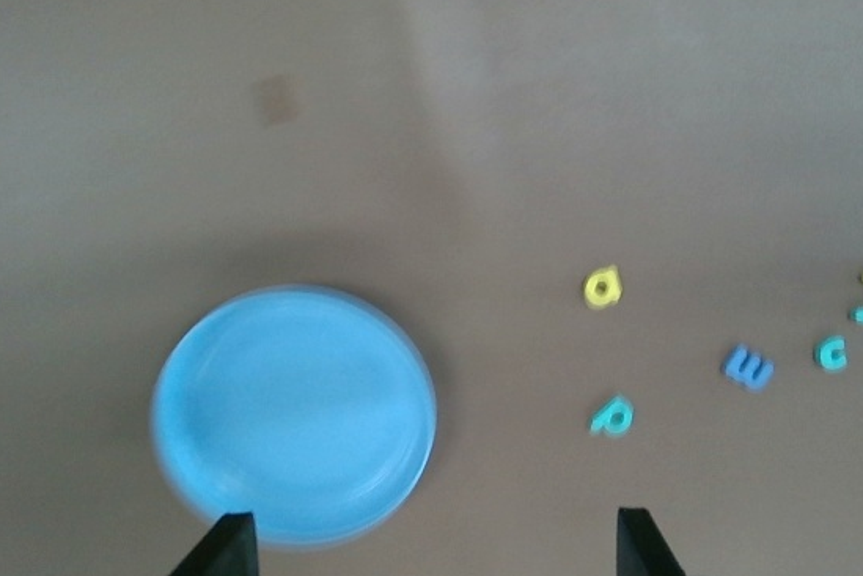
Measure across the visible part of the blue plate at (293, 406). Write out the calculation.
True size ≈ 19.7 cm
Opposite edges: (167, 362), (425, 465)
Size in the image = √((425 - 167)² + (465 - 362)²) = 278 px
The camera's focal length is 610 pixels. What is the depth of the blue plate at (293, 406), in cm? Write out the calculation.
Depth = focal length × true size / size in the image = 610 × 19.7 / 278 = 43.2 cm
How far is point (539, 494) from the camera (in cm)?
49.9
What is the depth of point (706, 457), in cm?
50.4
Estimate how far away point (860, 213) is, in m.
0.464
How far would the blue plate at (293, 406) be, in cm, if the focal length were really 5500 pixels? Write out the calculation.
Depth = focal length × true size / size in the image = 5500 × 19.7 / 278 = 389.7 cm
